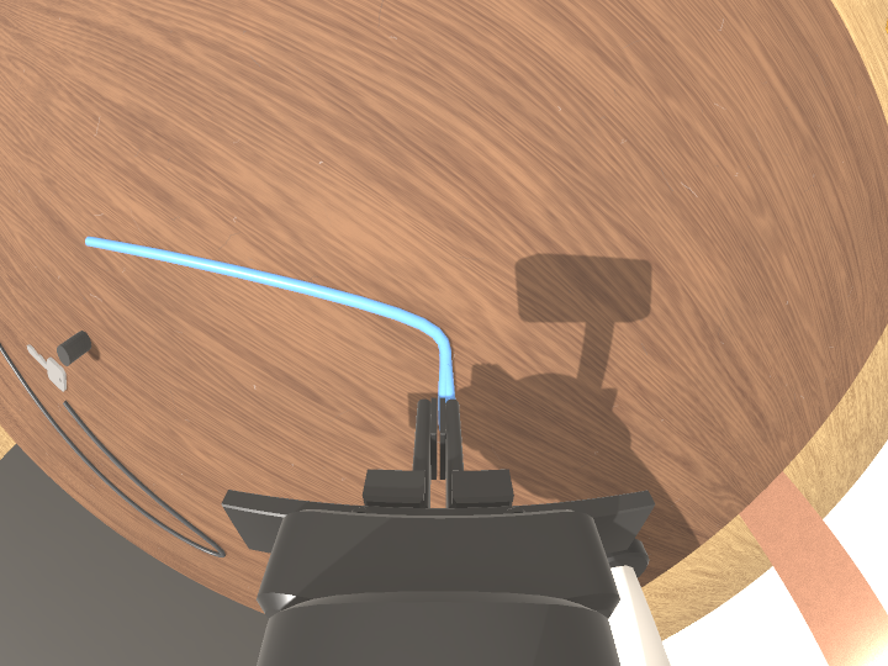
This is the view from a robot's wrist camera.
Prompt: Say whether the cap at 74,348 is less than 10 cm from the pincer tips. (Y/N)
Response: N

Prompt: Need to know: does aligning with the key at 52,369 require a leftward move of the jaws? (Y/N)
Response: Y

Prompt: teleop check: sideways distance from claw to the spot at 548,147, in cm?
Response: 4.8 cm right

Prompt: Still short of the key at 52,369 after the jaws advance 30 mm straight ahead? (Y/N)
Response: Y

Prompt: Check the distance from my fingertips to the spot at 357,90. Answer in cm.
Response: About 13.8 cm

